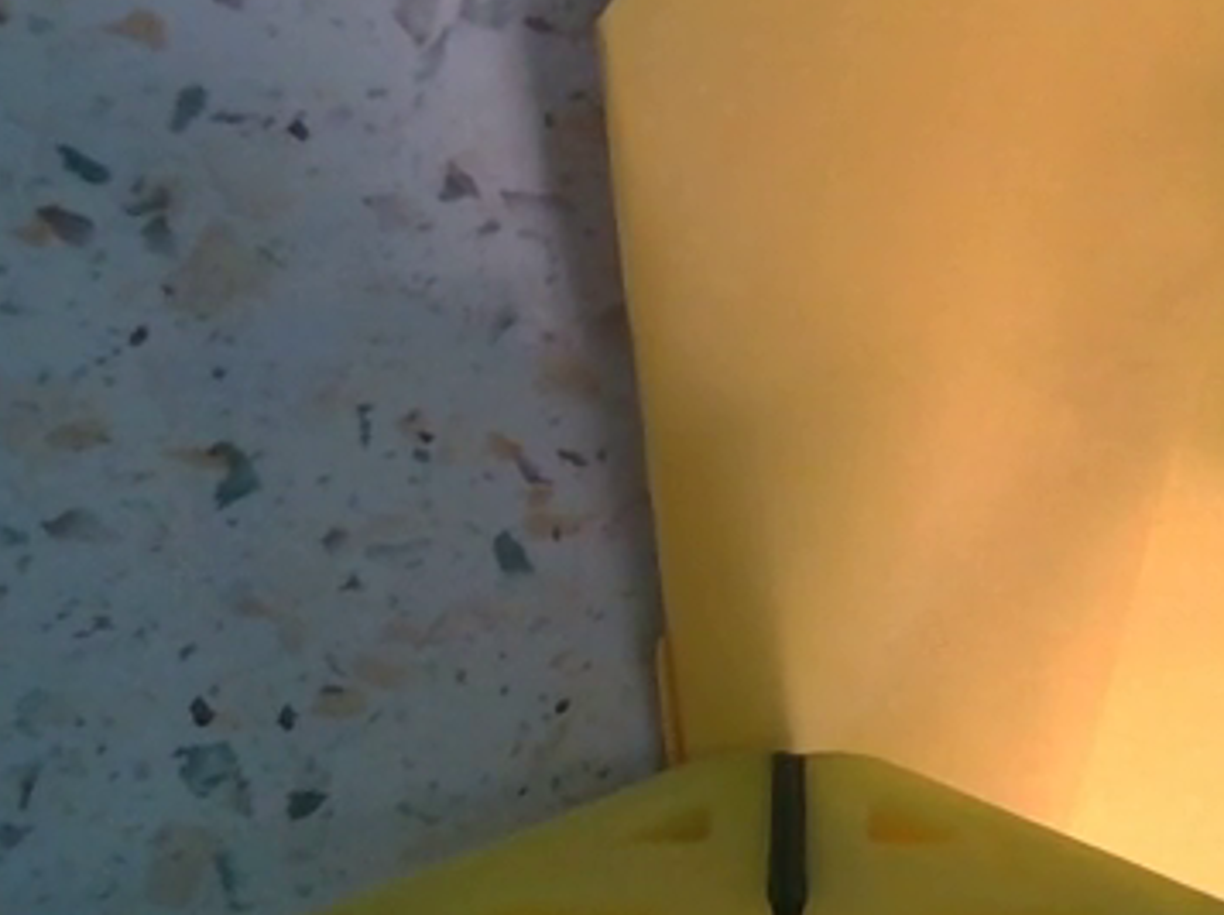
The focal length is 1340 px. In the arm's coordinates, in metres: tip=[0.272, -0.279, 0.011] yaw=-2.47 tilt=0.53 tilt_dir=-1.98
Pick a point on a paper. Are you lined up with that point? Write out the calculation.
Paper: at (1119, 53)
Spot straight below the gripper: (778, 804)
Error right in the picture ≈ 0.024 m
Error up in the picture ≈ 0.051 m
Picture right, in the arm's axes = (cos(yaw), sin(yaw)) = (cos(-2.47), sin(-2.47)) = (-0.783, -0.622)
Picture up, in the arm's axes = (-sin(yaw), cos(yaw)) = (0.622, -0.783)
Move = error right × picture right + error up × picture up = 0.024 × (-0.783, -0.622) + 0.051 × (0.622, -0.783) = (0.013, -0.055) m
Target = tip + move = (0.272, -0.279) + (0.013, -0.055) = (0.285, -0.334) m
Distance to move = √(0.013² + (-0.055)²) = 0.057 m
Lined up (within 0.02 m)? 0.057 ≥ 0.02, so no
